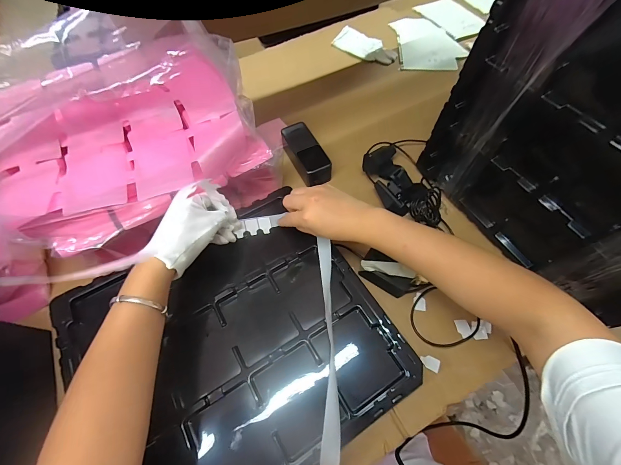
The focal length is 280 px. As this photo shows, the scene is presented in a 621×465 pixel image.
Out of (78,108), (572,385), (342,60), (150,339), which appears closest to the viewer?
(572,385)

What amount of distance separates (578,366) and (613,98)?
274 millimetres

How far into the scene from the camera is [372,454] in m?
0.361

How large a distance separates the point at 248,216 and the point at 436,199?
0.329 m

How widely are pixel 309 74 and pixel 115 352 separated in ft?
2.424

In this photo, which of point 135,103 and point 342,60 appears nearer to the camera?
point 135,103

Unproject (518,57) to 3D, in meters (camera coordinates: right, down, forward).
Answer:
(0.237, -0.200, 0.324)

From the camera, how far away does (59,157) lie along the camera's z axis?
380 millimetres

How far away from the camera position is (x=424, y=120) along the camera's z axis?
53.7cm

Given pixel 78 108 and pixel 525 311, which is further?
pixel 78 108

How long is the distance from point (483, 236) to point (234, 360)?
48.1cm

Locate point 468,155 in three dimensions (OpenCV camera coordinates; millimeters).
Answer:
(248, -121, 446)

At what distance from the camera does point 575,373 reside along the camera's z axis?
23.7 cm

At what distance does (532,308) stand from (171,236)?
15.02 inches

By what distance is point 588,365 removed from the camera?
238 mm

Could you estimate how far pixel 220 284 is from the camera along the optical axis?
457 mm

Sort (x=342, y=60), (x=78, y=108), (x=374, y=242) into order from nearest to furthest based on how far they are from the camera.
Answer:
(x=374, y=242), (x=78, y=108), (x=342, y=60)

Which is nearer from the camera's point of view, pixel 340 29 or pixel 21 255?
pixel 21 255

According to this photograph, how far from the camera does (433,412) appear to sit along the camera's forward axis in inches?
15.06

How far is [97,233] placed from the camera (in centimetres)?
38.1

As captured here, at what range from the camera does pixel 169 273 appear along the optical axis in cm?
33.0

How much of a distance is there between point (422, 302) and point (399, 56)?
61.9 centimetres

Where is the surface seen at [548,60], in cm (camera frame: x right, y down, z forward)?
(25.4, -18.4, 30.3)
